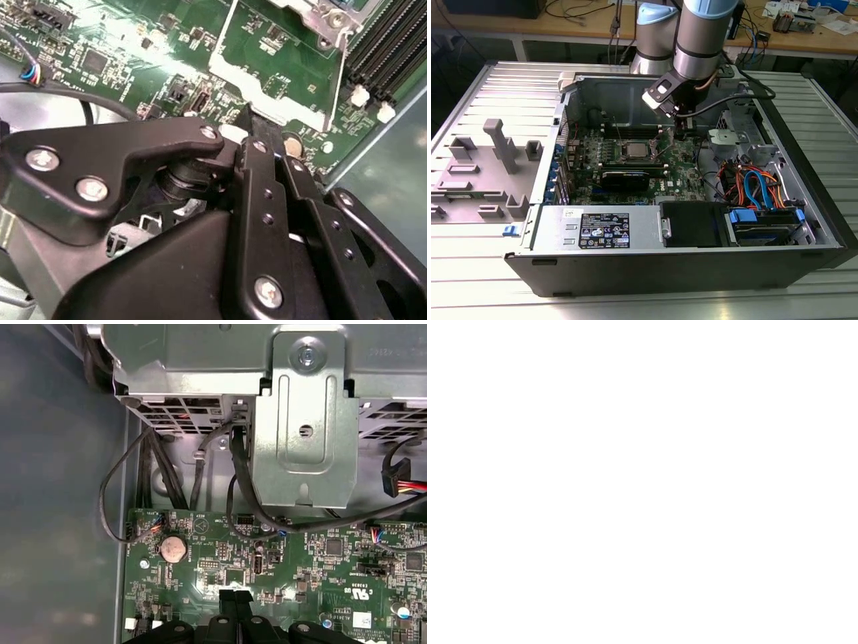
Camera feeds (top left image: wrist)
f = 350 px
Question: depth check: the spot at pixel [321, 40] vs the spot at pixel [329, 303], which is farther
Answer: The spot at pixel [321, 40]

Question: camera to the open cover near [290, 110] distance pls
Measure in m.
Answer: 0.202 m

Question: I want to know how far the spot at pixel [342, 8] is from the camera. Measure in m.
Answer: 0.165 m

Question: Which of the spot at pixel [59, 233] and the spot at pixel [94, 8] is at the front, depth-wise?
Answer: The spot at pixel [59, 233]

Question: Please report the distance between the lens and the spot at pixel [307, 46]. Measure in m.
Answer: 0.182 m

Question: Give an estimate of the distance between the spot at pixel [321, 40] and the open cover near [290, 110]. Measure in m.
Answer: 0.043 m

